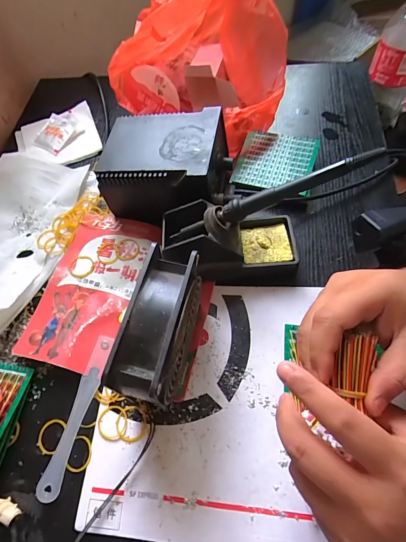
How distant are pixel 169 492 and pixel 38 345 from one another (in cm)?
20.1

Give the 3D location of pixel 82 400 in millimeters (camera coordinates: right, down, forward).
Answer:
(-126, 135, 322)

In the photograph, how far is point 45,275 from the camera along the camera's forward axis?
0.400 m

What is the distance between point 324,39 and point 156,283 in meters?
0.972

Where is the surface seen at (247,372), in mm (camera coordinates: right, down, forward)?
(45, 104, 325)

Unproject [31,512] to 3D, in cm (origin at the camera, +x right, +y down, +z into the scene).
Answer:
(-15.7, 22.1, 27.9)

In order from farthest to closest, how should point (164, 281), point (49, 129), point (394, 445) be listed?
point (49, 129) > point (164, 281) > point (394, 445)

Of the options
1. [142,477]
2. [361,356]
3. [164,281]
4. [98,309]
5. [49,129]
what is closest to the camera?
[361,356]

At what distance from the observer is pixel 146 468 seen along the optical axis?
11.37 inches

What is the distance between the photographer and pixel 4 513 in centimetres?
27.0

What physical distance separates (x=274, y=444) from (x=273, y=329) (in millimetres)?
111

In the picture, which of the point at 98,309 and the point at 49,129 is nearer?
the point at 98,309

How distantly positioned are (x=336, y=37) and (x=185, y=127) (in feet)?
2.562

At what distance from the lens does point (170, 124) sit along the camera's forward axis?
0.389 metres

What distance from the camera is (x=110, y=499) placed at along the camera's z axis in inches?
10.97

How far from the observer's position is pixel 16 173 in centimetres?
48.1

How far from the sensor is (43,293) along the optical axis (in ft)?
1.277

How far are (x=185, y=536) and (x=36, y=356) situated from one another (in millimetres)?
222

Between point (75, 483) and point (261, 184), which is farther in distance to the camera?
point (261, 184)

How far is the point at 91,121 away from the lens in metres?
0.539

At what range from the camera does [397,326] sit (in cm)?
21.9

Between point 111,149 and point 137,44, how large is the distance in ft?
0.597

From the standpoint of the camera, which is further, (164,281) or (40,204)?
(40,204)
